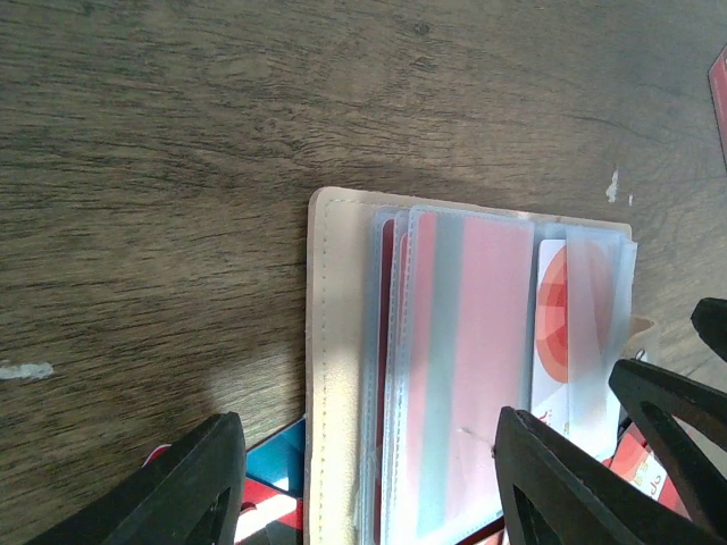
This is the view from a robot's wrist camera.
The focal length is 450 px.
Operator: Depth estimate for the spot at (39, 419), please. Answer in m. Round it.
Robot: The spot at (39, 419) sits about 0.08 m away.
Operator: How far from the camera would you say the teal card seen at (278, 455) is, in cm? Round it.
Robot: Roughly 11 cm from the viewpoint.
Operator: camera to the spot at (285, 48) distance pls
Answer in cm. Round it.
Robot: Somewhere near 10 cm.
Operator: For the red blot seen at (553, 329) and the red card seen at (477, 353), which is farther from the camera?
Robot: The farther one is the red blot.
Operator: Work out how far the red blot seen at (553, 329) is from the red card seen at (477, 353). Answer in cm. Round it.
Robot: About 4 cm.
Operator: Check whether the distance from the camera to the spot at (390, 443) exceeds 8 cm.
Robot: Yes.
